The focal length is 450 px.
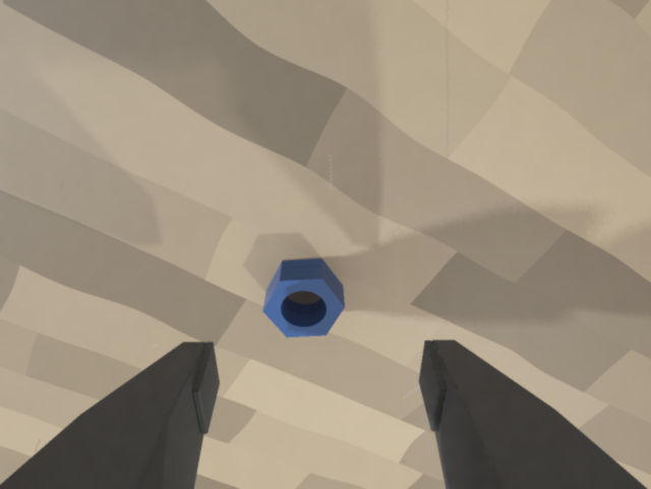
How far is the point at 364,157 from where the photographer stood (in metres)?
0.148

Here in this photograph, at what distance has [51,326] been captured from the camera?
0.183 m

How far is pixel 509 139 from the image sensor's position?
0.478 feet

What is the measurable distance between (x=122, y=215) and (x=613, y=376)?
0.701ft

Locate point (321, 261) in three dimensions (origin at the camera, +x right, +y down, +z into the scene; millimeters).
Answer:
(-1, 6, 166)

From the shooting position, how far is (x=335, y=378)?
0.200 meters

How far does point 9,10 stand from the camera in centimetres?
12.6

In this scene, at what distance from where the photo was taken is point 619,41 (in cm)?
13.1

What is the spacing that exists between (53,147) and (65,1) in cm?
4.4

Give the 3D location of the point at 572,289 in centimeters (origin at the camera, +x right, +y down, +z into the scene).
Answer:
(9.6, 1.8, 17.6)

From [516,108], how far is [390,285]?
75 mm

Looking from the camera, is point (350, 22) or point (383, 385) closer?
point (350, 22)

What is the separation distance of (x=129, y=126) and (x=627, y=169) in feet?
0.534

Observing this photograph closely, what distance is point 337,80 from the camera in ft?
0.447

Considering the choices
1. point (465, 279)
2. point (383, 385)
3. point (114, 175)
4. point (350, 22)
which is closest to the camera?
point (350, 22)

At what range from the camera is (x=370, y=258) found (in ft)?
0.552

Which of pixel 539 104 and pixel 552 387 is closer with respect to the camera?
pixel 539 104

